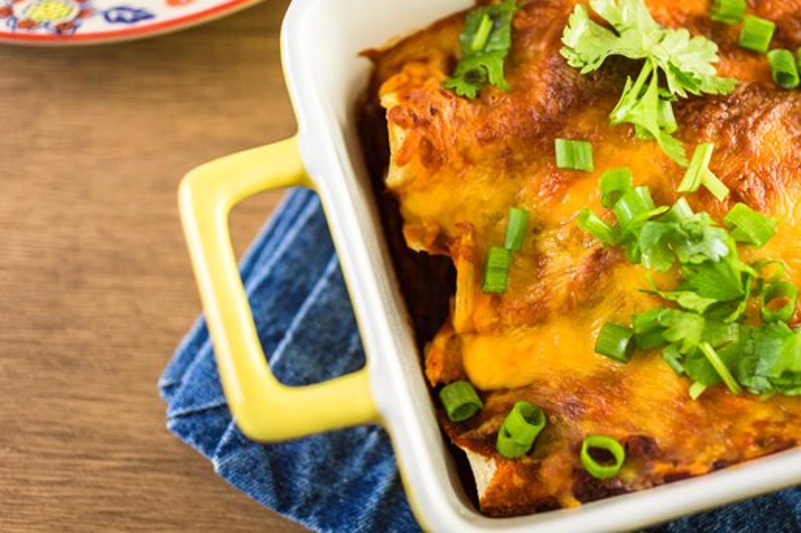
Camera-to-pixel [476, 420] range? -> 422 millimeters.
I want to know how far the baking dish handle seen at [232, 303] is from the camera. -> 402 millimeters.
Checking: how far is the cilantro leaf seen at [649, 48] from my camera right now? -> 424 millimeters.
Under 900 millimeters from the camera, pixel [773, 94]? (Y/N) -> Y.
